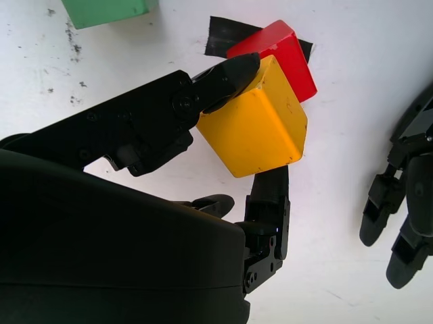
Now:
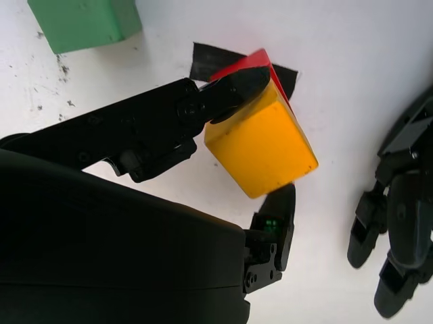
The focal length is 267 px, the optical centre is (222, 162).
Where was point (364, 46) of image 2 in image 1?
[379, 15]
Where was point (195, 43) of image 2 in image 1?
[211, 17]
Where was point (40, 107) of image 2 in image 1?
[50, 90]
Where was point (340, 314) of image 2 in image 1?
[349, 289]
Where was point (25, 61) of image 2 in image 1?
[35, 41]
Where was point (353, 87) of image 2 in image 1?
[367, 58]
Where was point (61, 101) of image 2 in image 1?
[73, 82]
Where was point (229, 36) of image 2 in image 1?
[246, 9]
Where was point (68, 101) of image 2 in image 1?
[80, 82]
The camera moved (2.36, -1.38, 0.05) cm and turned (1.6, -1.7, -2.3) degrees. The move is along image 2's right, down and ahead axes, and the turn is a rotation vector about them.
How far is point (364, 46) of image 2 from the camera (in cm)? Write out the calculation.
In image 1: (379, 15)
Lens distortion: small
With the camera's turn undone = (379, 15) rotated by (-1.6, 1.7, 2.3) degrees = (393, 29)
Disparity in x = 393 - 364 = 29 px
Pixels from centre = 393 - 222 = 171 px
Depth = (focal length × move right - pixels from centre × move ahead) / disparity = (267 × 2.36 - 171 × 0.05) / 29 = (630.12 - 8.55) / 29 = 621.57 / 29 = 21.4 cm
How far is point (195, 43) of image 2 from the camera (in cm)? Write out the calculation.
In image 1: (211, 17)
Lens distortion: small
With the camera's turn undone = (211, 17) rotated by (-1.6, 1.7, 2.3) degrees = (225, 26)
Disparity in x = 225 - 195 = 30 px
Pixels from centre = 225 - 222 = 3 px
Depth = (focal length × move right - pixels from centre × move ahead) / disparity = (267 × 2.36 - 3 × 0.05) / 30 = (630.12 - 0.15) / 30 = 629.97 / 30 = 21.0 cm
